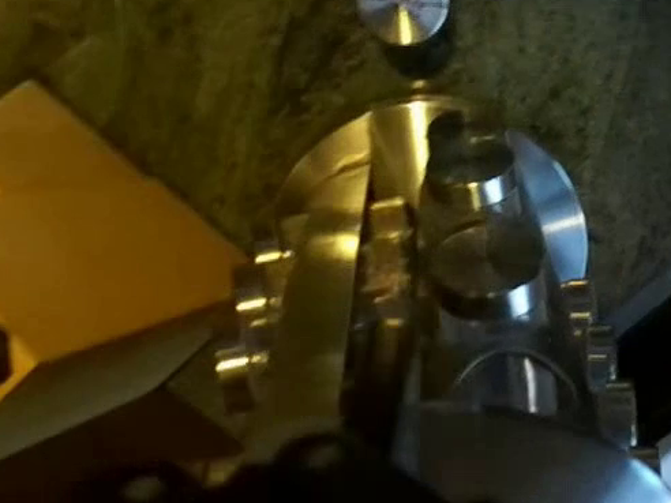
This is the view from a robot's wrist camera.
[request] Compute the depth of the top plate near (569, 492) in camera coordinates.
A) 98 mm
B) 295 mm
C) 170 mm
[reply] B) 295 mm
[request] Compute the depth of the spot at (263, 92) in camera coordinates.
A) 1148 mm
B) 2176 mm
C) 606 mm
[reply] C) 606 mm
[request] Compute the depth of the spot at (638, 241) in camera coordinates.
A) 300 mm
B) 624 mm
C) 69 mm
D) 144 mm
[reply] B) 624 mm
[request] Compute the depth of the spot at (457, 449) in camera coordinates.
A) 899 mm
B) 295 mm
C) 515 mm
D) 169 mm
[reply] B) 295 mm
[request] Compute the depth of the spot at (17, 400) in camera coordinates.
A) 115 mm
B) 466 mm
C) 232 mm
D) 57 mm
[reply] B) 466 mm
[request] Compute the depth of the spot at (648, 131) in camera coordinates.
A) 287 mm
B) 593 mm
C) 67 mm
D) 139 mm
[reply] B) 593 mm
